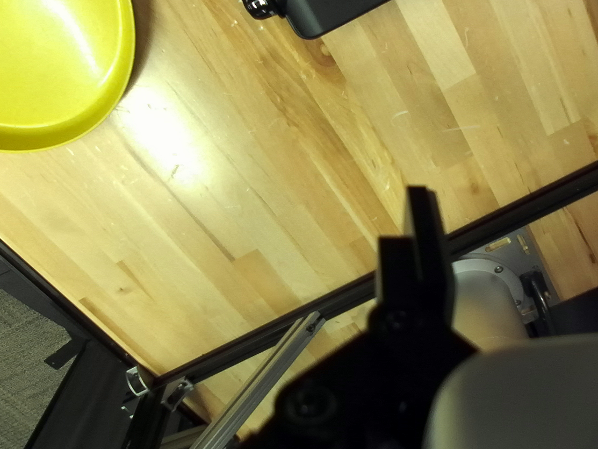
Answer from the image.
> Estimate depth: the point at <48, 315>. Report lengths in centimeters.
68.7 centimeters.
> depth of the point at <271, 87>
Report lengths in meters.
0.528 meters.
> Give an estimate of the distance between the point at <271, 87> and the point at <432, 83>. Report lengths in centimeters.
14.9 centimeters.
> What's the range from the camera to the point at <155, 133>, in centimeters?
55.8 centimeters.
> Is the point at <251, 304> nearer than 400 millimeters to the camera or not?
No.
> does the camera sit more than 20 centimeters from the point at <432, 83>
Yes.
